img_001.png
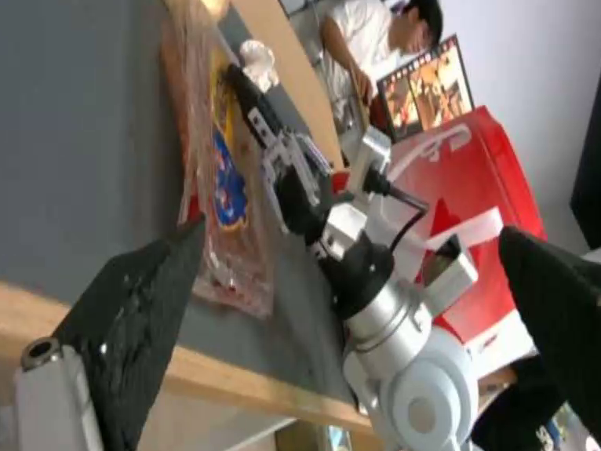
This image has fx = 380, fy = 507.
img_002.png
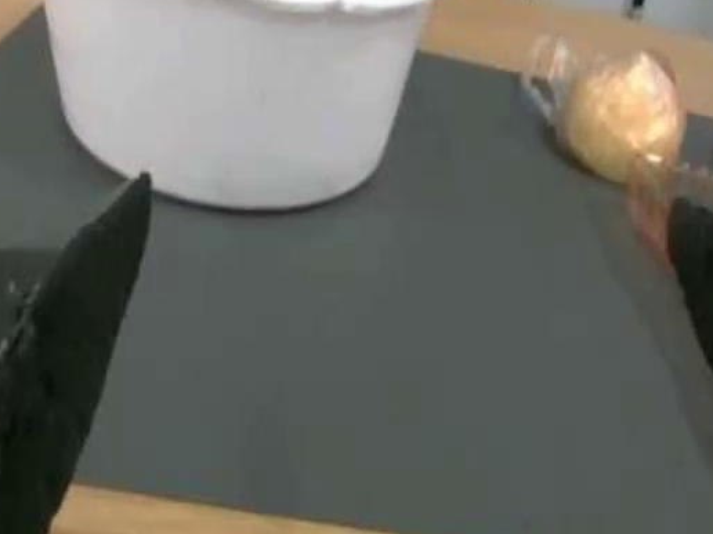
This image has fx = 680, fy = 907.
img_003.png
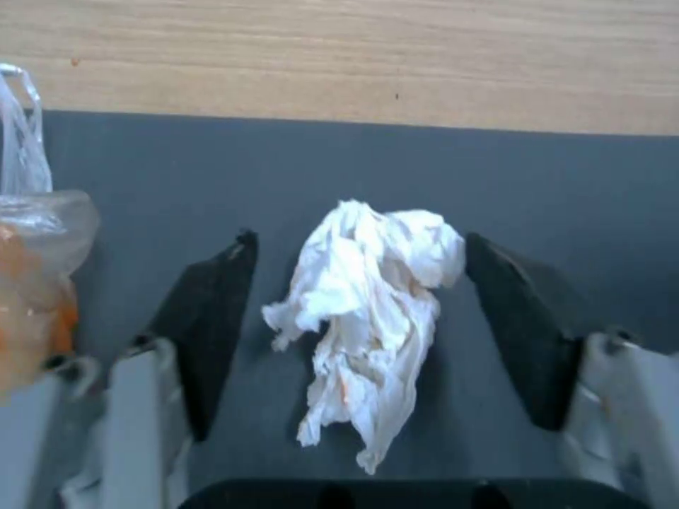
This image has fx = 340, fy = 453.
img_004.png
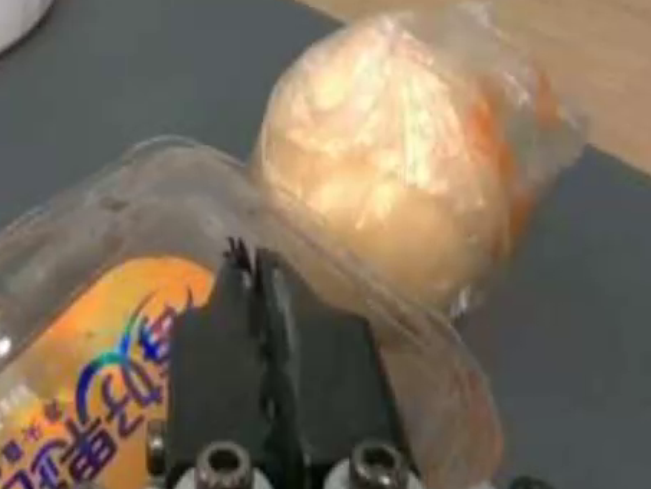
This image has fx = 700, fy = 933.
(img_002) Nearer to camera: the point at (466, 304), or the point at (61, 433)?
point at (61, 433)

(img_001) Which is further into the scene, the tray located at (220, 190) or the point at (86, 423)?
tray located at (220, 190)

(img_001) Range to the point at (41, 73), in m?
0.214

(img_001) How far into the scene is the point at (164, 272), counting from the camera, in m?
0.101

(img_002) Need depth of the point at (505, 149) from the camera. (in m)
0.444

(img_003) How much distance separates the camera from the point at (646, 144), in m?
0.243

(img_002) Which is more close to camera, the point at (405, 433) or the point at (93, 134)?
point at (405, 433)

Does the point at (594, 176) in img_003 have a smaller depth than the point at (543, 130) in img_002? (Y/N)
Y.

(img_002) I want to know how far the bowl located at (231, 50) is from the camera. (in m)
0.282

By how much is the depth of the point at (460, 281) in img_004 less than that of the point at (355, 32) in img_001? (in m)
1.953

